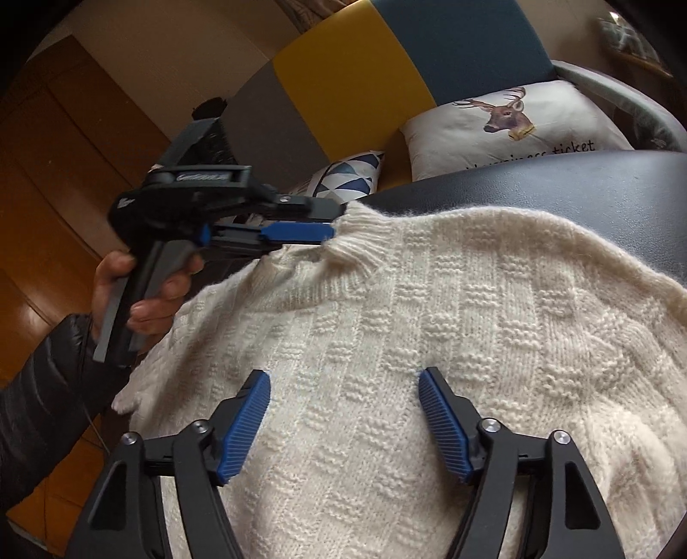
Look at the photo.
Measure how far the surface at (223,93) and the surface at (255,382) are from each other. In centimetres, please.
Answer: 128.4 cm
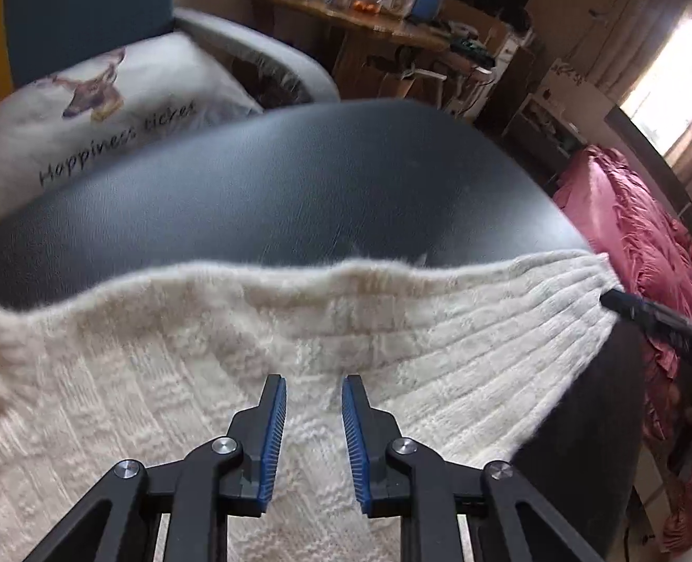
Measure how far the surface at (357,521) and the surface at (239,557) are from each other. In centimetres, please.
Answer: 5.6 cm
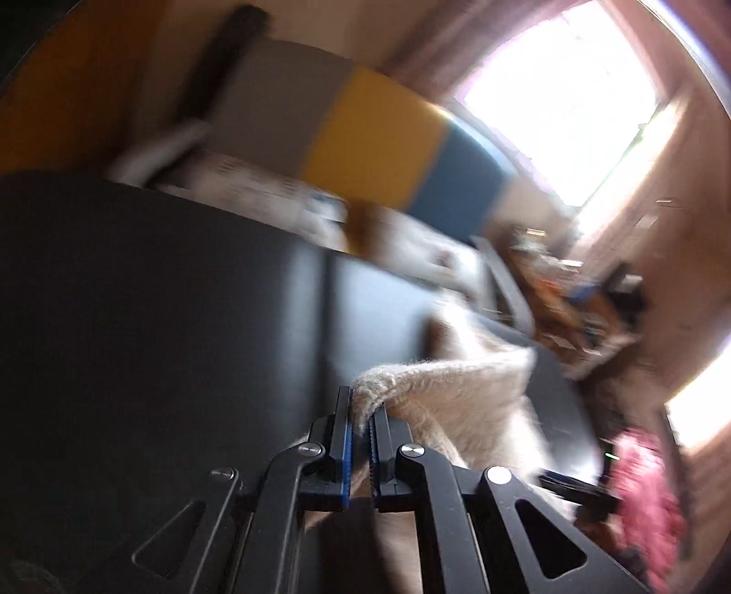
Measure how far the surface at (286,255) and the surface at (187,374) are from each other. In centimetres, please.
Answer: 26.5 cm
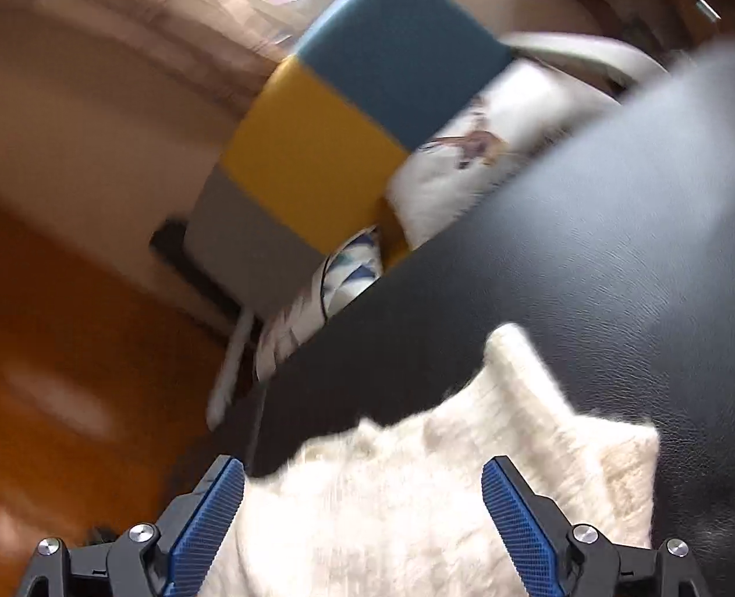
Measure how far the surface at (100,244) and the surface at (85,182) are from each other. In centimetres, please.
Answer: 31.8 cm
